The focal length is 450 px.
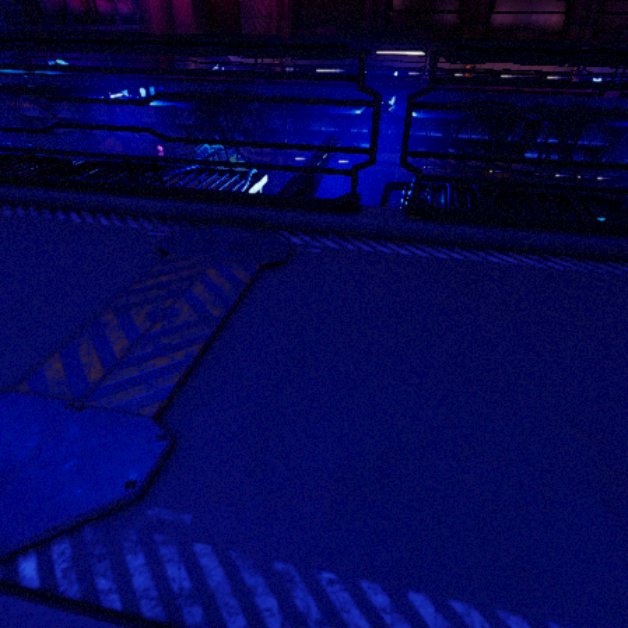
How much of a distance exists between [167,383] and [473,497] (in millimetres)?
1522

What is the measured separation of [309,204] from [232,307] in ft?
5.35

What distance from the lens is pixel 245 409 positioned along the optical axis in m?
2.15

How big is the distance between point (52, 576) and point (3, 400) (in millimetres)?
1028

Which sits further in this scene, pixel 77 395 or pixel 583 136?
pixel 583 136

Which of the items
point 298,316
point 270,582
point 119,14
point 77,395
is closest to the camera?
point 270,582

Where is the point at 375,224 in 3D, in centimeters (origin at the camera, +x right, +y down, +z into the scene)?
(54, -77, 397)

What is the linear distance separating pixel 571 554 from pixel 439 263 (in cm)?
237

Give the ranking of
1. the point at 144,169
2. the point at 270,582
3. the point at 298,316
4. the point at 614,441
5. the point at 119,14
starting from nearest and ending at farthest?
the point at 270,582
the point at 614,441
the point at 298,316
the point at 144,169
the point at 119,14

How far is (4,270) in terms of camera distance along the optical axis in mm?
3372

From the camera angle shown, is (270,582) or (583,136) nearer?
(270,582)

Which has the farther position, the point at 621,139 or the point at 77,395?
the point at 621,139

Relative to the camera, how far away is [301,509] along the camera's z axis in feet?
5.55

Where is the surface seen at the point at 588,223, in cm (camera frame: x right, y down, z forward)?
(227, -74, 376)

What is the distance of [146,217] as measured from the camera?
14.3 ft

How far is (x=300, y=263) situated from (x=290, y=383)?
56.5 inches

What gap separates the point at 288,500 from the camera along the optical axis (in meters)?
1.73

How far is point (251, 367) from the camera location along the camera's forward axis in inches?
95.7

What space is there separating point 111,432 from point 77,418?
0.67 feet

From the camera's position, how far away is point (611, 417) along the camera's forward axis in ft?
7.03

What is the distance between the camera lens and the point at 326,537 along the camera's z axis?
1.60 meters

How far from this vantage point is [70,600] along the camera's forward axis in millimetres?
1400

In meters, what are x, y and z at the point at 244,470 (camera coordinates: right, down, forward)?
(-0.29, 0.66, 1.84)
